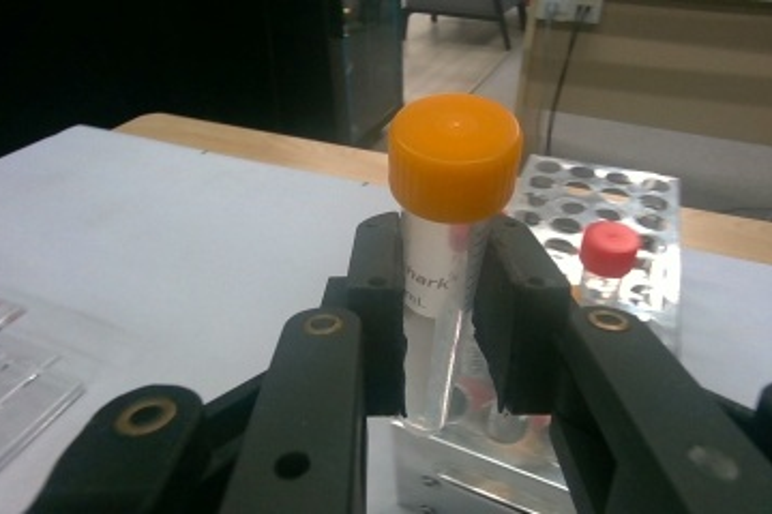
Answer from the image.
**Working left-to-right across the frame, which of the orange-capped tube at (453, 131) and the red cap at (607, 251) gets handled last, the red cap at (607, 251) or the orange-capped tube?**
The red cap.

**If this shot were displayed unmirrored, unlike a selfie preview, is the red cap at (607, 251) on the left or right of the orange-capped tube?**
Right.

